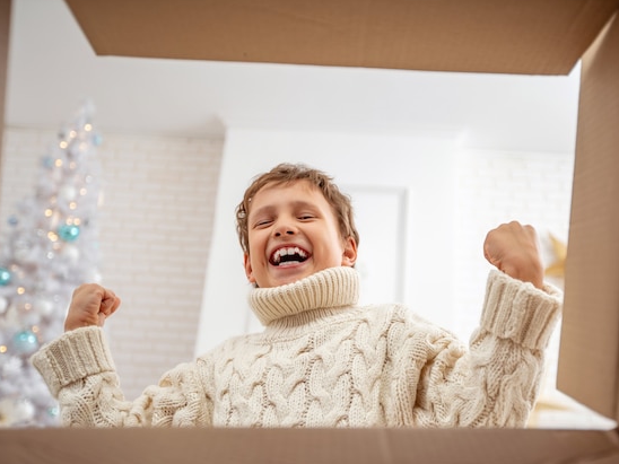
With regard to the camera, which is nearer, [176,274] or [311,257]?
[311,257]

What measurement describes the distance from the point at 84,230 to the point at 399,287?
1.64 metres

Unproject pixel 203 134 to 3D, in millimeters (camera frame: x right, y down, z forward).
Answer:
(-644, -593, 3944)

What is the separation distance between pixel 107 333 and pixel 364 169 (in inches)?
69.8

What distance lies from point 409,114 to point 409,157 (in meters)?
0.25

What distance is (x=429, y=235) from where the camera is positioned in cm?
346

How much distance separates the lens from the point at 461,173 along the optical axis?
152 inches

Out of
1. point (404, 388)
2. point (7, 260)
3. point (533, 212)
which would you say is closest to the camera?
point (404, 388)

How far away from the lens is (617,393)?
0.39m

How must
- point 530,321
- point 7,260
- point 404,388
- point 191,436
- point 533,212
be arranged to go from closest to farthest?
1. point 191,436
2. point 530,321
3. point 404,388
4. point 7,260
5. point 533,212

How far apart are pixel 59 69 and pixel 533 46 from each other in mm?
3031

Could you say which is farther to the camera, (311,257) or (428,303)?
(428,303)

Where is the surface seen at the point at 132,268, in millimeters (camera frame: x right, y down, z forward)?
(-1054, 216, 3861)

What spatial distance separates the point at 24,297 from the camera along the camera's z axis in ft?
9.92

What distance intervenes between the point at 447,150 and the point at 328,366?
9.51ft

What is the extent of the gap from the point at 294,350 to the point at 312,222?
248 millimetres

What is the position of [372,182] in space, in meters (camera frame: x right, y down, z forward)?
(0.34, -0.27, 3.53)

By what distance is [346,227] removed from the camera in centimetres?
119

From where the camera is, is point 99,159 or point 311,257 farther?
point 99,159

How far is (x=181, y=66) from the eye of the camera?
10.1ft

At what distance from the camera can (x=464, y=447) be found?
1.01ft

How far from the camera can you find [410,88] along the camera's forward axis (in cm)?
316

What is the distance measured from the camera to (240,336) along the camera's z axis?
103cm
